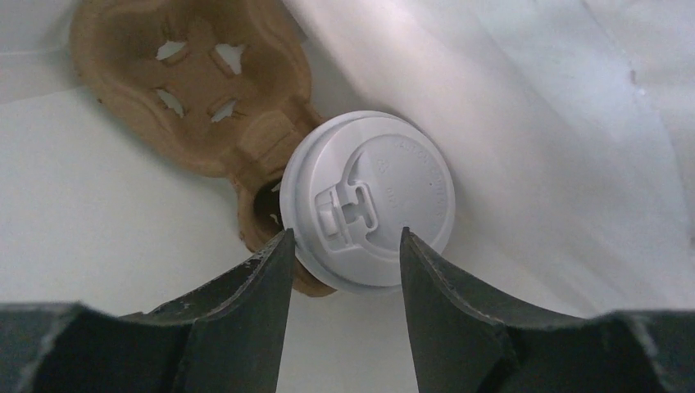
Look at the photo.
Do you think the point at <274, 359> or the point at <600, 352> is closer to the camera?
the point at <600, 352>
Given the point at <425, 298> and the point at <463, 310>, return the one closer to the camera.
the point at <463, 310>
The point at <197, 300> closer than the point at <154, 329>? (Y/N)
N
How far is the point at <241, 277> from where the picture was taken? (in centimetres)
~9.4 cm
